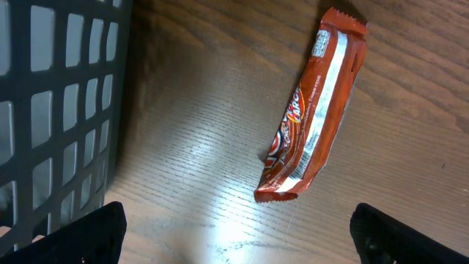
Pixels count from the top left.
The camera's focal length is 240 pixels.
Q: Does the hand's line of travel pass the brown snack bar at column 298, row 153 at a distance of 3 centimetres or less?
A: Yes
B: No
A: B
Q: How far is it, along the gripper's heading, from the fingertips to the brown snack bar at column 298, row 153?
A: 5 centimetres
B: 7 centimetres
C: 11 centimetres
A: C
